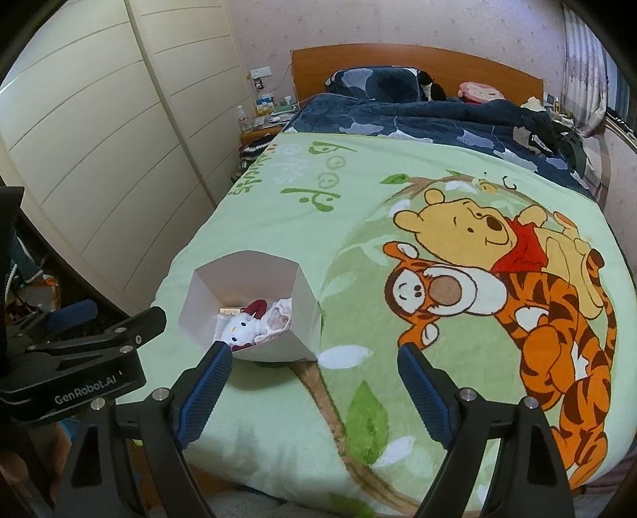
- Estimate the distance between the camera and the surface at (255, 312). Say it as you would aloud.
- four hundred eleven millimetres
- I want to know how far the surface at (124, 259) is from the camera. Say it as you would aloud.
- nine hundred eight millimetres
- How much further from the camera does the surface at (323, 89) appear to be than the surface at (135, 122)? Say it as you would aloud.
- six hundred thirty-seven millimetres
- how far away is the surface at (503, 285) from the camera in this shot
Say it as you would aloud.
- four hundred thirty-two millimetres
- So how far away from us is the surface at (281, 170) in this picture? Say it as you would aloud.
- eight hundred twenty-eight millimetres
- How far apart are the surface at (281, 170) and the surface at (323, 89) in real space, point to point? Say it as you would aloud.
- one thousand one hundred forty-five millimetres
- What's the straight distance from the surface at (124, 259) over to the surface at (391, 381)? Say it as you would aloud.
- one thousand one hundred eighty-four millimetres
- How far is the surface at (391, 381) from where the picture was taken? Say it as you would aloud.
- three hundred eighty-four millimetres
